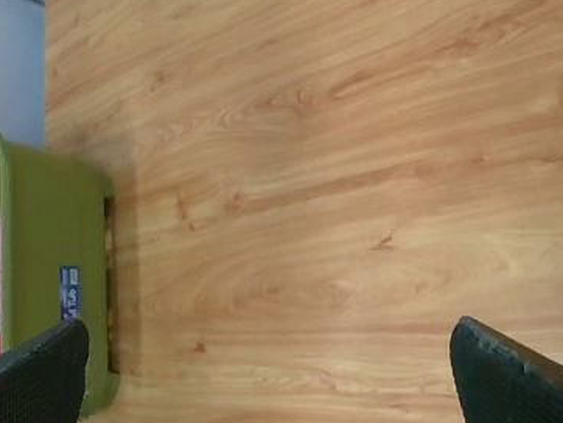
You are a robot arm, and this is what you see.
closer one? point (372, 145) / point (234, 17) point (372, 145)
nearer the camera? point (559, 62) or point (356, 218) point (559, 62)
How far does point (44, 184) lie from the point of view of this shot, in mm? 732
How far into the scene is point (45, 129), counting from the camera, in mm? 963
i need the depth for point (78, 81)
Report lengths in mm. 915
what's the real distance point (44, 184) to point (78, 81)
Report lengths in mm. 245
